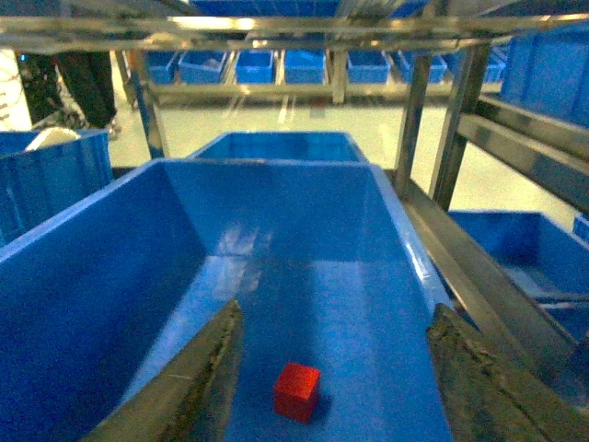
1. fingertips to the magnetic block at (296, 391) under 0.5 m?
yes
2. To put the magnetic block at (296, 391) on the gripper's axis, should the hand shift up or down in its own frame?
down
